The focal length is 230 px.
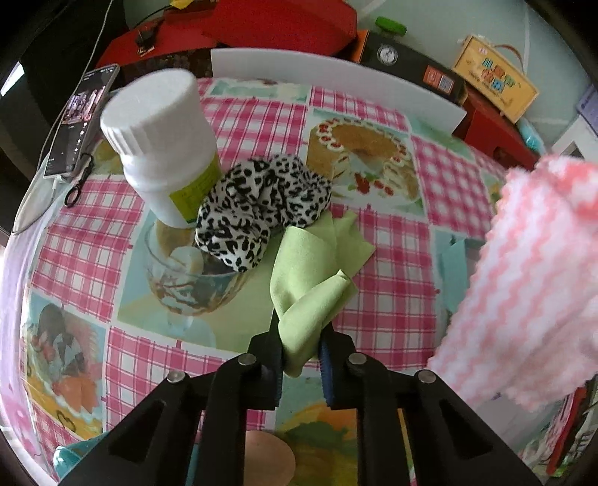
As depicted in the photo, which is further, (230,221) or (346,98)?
(346,98)

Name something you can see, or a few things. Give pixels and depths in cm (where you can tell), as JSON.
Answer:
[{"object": "light green cloth", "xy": [318, 269]}, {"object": "phone", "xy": [82, 120]}, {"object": "leopard-print scrunchie", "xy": [258, 202], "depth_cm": 13.6}, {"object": "white bottle", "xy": [165, 146], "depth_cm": 7.8}]

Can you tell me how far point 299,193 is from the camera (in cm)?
13.9

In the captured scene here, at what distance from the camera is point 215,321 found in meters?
0.134

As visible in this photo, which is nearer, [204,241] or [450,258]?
[204,241]

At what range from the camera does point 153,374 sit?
4.50 inches

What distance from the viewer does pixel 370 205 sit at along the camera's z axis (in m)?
0.178

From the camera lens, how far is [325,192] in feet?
0.473

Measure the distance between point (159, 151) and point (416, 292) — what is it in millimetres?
185

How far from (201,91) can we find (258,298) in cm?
24.8

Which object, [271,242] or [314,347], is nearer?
[314,347]

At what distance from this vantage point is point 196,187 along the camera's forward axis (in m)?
0.113

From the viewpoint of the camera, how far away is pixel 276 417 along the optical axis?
117 mm

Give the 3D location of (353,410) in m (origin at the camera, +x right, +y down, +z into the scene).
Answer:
(0.036, 0.100, 0.122)

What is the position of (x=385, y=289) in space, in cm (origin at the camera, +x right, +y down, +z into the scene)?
(6.2, 2.3, 15.5)

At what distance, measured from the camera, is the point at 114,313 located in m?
0.123

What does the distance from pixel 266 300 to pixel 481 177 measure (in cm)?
31.1

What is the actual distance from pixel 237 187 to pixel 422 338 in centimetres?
16.3
